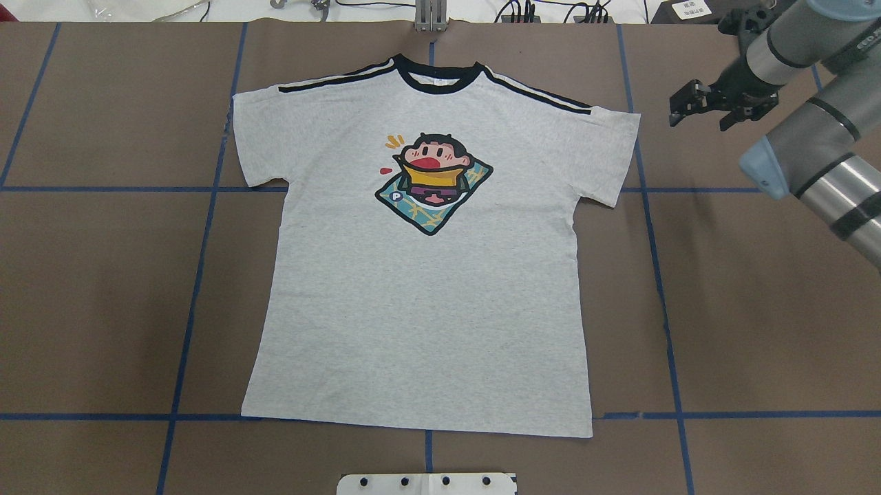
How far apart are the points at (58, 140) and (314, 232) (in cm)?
54.6
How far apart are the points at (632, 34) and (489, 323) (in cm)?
70.6
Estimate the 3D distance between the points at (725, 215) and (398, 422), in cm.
69.2
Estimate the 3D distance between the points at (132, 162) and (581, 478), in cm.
96.1
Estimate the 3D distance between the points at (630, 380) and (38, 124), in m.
1.193
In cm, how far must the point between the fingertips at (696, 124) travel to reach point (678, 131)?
12.3
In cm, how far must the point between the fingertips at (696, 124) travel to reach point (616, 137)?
15.0
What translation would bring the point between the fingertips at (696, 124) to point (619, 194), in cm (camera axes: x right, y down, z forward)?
-10.7, 11.4, 7.1
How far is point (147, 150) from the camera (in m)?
0.927
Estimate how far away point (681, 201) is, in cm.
89.5
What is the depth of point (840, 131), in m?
0.562
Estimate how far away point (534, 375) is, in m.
0.784
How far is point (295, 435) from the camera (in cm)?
74.4
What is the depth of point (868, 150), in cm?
93.8
